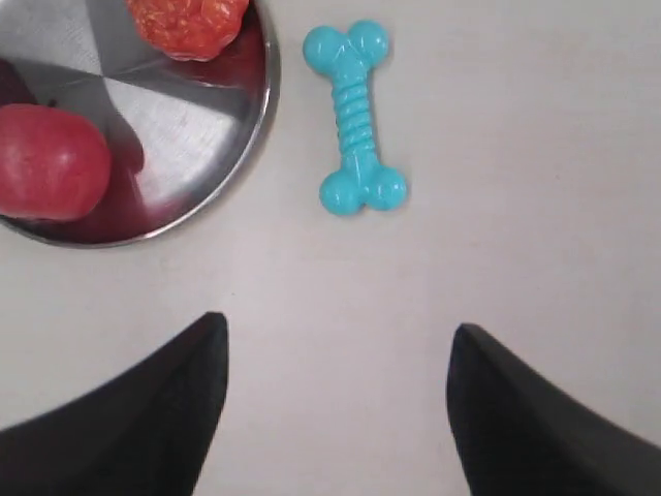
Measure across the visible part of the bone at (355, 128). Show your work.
Physical size ≈ 12.4 cm
Edge pixels: (344, 33), (364, 204)
Size in pixels = √((364 - 344)² + (204 - 33)²) = 172 px
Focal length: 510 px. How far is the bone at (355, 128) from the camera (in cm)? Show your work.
Depth = focal length × physical size / size in pixels = 510 × 12.4 / 172 = 36.8 cm
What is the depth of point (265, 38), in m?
0.378
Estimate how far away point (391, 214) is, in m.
0.373
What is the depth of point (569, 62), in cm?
37.1
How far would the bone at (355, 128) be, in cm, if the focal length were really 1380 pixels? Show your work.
Depth = focal length × physical size / size in pixels = 1380 × 12.4 / 172 = 99.5 cm
